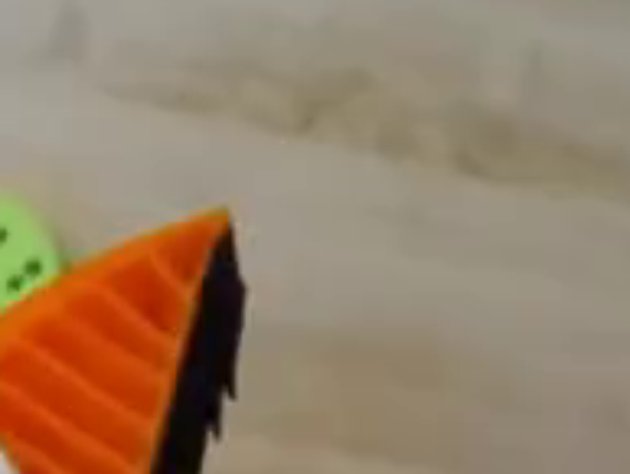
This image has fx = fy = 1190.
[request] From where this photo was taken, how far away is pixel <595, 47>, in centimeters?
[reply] approx. 55.7 cm
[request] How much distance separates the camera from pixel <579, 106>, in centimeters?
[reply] approx. 53.6 cm
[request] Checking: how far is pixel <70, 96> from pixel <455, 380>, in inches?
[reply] approx. 8.0 in
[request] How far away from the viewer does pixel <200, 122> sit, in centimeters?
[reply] approx. 52.0 cm
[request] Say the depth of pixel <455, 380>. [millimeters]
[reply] approx. 459 mm
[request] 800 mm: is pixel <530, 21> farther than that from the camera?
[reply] no
